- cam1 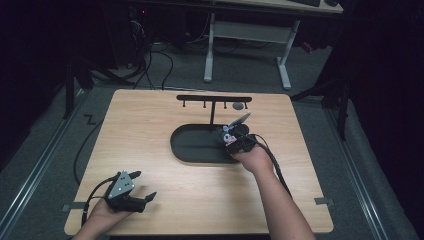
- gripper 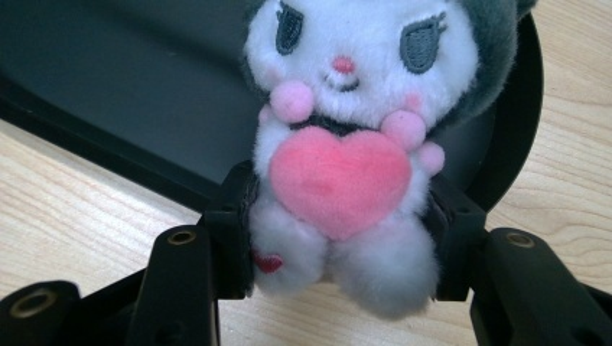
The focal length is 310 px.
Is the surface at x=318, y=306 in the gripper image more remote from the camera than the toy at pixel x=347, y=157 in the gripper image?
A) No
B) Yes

B

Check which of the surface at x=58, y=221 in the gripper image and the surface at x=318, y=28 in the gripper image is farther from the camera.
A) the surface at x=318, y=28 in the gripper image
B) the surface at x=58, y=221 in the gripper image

B

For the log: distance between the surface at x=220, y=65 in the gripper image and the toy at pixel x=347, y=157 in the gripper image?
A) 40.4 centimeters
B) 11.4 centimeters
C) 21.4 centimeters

B

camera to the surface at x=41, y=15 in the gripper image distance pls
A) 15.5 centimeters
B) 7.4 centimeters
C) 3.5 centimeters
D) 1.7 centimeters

A

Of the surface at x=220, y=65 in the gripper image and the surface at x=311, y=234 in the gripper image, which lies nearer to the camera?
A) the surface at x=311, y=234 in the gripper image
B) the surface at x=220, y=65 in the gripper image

A

